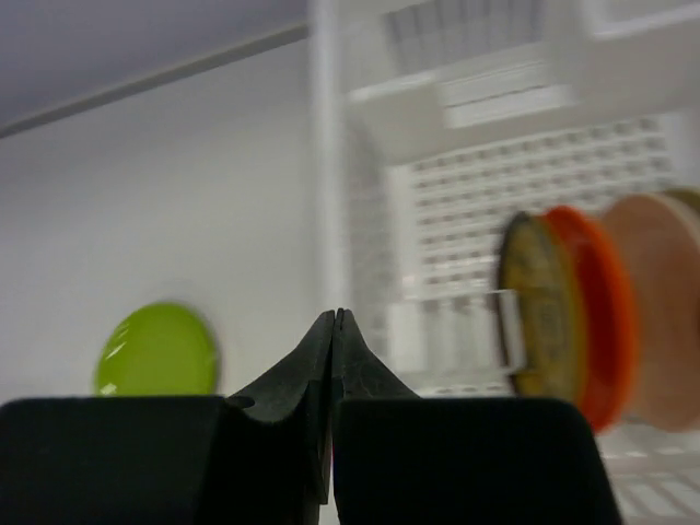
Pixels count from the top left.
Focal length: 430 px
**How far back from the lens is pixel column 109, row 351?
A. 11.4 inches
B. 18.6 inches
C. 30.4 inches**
B

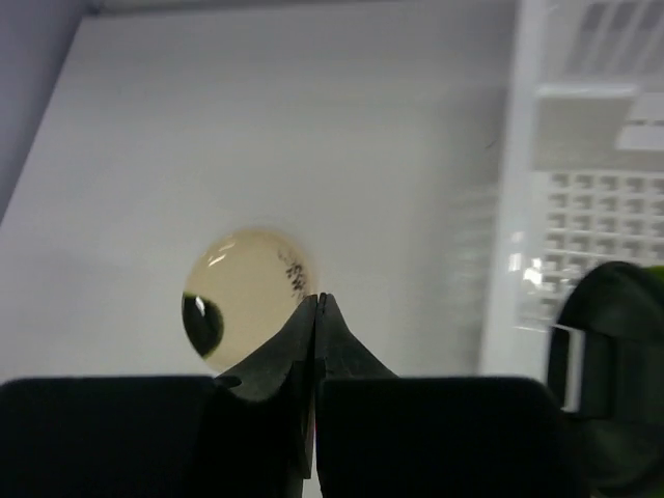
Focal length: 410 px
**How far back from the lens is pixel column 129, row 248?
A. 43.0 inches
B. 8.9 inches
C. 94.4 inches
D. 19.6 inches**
D

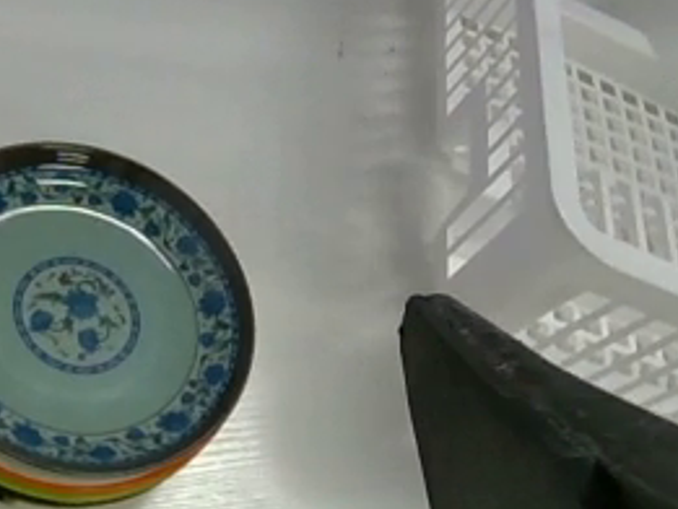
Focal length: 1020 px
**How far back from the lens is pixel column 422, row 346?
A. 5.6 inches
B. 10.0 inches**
A

